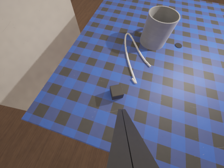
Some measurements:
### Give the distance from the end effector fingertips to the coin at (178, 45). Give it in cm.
33.0 cm

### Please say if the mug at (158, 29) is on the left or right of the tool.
right

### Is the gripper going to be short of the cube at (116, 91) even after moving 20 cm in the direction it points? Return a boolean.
false

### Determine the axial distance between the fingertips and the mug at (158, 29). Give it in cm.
16.7 cm

